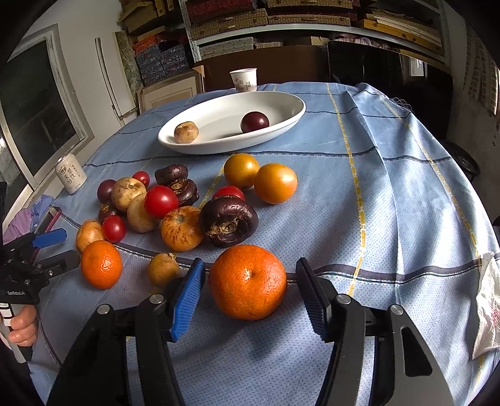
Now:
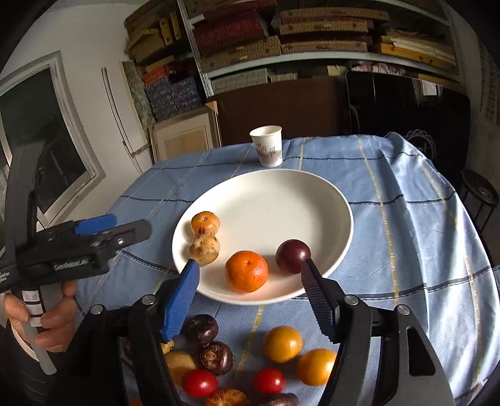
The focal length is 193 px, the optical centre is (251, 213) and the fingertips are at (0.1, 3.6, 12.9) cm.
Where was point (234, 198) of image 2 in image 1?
[211, 114]
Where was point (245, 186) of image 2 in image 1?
[221, 104]
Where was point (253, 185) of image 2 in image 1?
[229, 103]
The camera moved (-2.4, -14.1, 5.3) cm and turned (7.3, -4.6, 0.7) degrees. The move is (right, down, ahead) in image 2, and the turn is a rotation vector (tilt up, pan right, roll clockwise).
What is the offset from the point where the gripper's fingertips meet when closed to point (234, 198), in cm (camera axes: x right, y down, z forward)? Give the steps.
Match in image 1: (211, 114)
Lens distortion: too large to triangulate
Estimated depth ≈ 35.1 cm
Right of the camera = (x - centre x) × depth / focal length = (234 - 251) × 35.1 / 193 = -3.1 cm
Down from the camera = (y - centre y) × depth / focal length = (198 - 213) × 35.1 / 193 = -2.7 cm
From the fingertips = (right, down, depth) - fingertips = (-3.1, -2.7, 35.1) - (0.1, 3.6, 12.9) = (-3.2, -6.3, 22.2) cm
Would the fingertips close on that exact spot? no
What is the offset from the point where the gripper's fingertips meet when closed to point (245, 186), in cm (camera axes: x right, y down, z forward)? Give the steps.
Match in image 1: (221, 104)
Lens distortion: too large to triangulate
Estimated depth ≈ 35.7 cm
Right of the camera = (x - centre x) × depth / focal length = (245 - 251) × 35.7 / 193 = -1.1 cm
Down from the camera = (y - centre y) × depth / focal length = (186 - 213) × 35.7 / 193 = -5.0 cm
From the fingertips = (right, down, depth) - fingertips = (-1.1, -5.0, 35.7) - (0.1, 3.6, 12.9) = (-1.2, -8.6, 22.8) cm
Would the fingertips close on that exact spot? no
